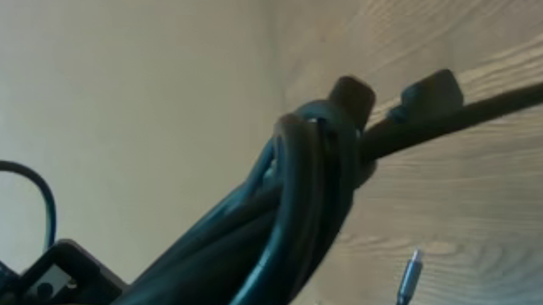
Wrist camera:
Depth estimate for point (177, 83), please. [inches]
Estimated at 37 inches.

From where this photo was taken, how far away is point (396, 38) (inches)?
About 23 inches.

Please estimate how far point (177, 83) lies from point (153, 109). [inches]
They're about 2 inches apart.

